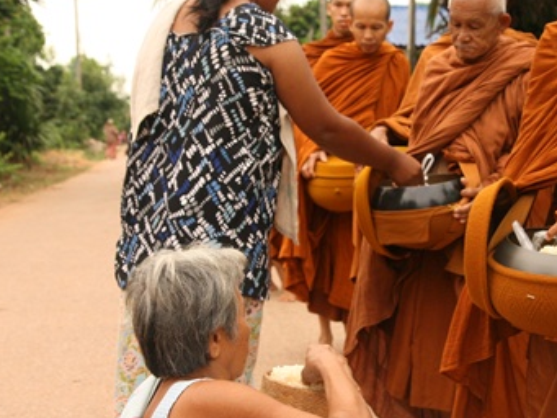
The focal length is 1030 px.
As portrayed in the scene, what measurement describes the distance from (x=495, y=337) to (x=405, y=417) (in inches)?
46.3

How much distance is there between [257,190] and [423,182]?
3.04 feet

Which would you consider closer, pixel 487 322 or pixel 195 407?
pixel 195 407

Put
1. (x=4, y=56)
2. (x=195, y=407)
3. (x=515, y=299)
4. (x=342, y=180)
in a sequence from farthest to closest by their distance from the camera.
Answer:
(x=4, y=56), (x=342, y=180), (x=515, y=299), (x=195, y=407)

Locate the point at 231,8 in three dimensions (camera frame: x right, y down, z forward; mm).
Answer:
(-139, -589, 3054)

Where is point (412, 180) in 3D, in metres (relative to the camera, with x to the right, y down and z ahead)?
(0.49, -0.10, 3.72)

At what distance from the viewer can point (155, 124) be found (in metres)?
3.09

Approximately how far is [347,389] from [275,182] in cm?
97

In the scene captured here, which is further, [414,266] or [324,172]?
[324,172]

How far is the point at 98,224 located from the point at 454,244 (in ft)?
33.6

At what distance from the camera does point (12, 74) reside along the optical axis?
2212 cm

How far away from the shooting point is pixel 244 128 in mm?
3007

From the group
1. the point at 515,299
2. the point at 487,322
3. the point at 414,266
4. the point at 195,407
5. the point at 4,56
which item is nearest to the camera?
the point at 195,407

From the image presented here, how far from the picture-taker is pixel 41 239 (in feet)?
40.3

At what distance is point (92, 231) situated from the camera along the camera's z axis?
12978mm

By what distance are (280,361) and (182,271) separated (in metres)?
4.08

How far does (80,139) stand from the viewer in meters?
39.8

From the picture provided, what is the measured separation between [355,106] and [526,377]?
8.98 ft

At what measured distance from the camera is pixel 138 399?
2.39m

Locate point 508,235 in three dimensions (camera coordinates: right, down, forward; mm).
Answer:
(690, 81, 3049)

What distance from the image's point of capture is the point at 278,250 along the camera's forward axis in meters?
6.14

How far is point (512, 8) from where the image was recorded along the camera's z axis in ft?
46.0

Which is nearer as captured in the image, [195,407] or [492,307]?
[195,407]
